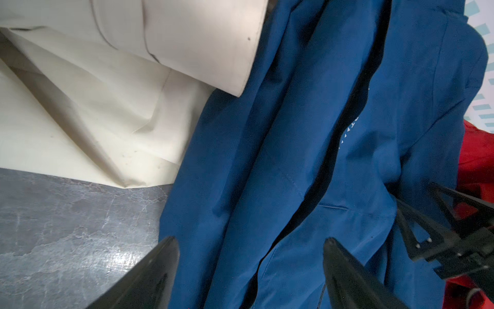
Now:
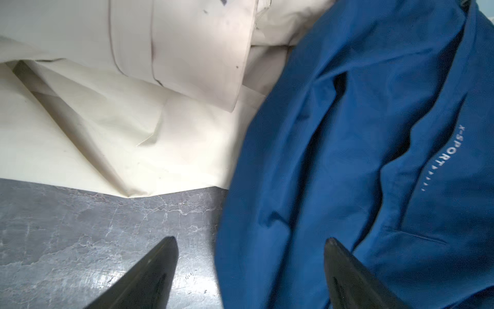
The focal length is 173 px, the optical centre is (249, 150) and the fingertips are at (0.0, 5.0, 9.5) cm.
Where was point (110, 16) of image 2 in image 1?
out of view
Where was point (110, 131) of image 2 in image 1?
[103, 116]
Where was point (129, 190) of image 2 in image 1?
[126, 180]
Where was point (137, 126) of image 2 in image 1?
[132, 111]
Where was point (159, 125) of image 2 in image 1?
[157, 111]
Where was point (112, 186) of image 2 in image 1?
[107, 175]
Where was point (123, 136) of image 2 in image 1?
[118, 121]
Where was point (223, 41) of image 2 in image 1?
[231, 6]
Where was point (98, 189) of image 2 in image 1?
[93, 179]
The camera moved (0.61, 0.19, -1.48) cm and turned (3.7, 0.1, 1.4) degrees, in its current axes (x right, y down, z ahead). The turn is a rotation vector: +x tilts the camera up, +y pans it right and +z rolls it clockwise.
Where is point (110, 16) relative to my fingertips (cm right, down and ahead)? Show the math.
Match in image 1: out of view, so can't triangulate
Depth ≈ 9.8 cm
Right of the camera ≈ -7.9 cm
Down from the camera ≈ -7.1 cm
From the fingertips = (right, down, depth) - fingertips = (-7.9, -7.1, 9.8) - (0.0, 5.0, 9.5) = (-7.9, -12.1, 0.3) cm
Is that point where the fingertips would close? no
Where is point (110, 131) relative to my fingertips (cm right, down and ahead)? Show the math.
Match in image 1: (103, 116)
Lens distortion: small
Corrected for the turn = (103, 116) rotated by (-3.7, -0.1, -1.4) degrees = (103, 131)
Shift in x = 103 - 110 = -7 px, too small to triangulate
Depth ≈ 16.6 cm
Right of the camera ≈ -13.3 cm
Down from the camera ≈ -1.6 cm
From the fingertips = (right, down, depth) - fingertips = (-13.3, -1.6, 16.6) - (0.0, 5.0, 9.5) = (-13.3, -6.6, 7.1) cm
Is that point where the fingertips would close? no
